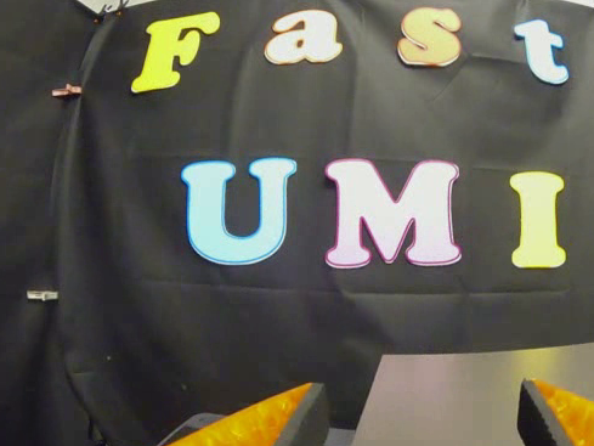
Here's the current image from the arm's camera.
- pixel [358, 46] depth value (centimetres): 107
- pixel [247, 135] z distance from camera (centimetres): 108
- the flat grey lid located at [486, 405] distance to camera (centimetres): 33
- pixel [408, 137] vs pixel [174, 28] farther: pixel [174, 28]
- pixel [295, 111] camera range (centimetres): 107
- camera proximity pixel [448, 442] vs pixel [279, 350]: pixel [448, 442]
